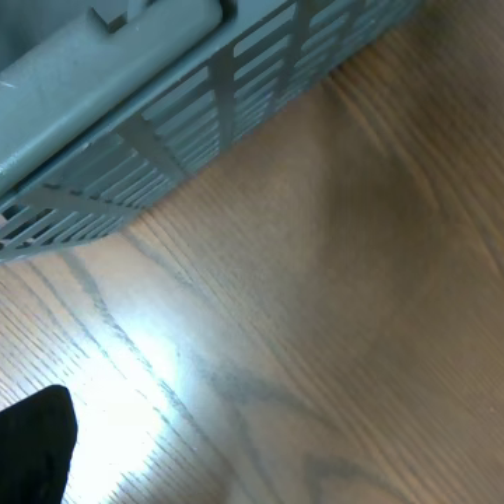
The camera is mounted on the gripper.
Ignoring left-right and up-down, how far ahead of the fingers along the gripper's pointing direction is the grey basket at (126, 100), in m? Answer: 0.059 m.
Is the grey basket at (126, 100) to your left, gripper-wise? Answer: Yes.
